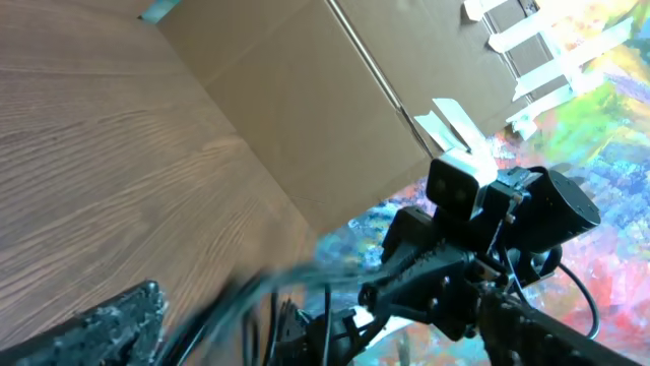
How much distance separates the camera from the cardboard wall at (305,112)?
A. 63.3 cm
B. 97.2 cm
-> B
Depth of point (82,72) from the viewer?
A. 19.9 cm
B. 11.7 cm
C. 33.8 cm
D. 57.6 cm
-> D
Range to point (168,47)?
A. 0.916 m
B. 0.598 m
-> A
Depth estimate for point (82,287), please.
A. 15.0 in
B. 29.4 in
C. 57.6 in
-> A
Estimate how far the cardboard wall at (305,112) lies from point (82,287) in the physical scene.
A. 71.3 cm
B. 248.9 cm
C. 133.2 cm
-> A
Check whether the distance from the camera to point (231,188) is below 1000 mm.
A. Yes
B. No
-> A
